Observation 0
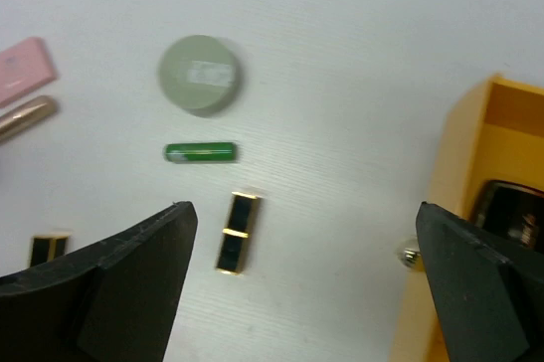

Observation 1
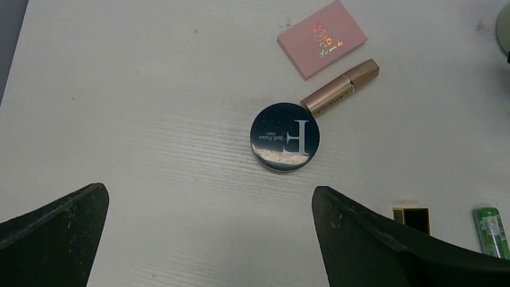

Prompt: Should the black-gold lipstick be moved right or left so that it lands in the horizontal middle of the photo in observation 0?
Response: Right.

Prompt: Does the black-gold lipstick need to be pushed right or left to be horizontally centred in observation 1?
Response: Left.

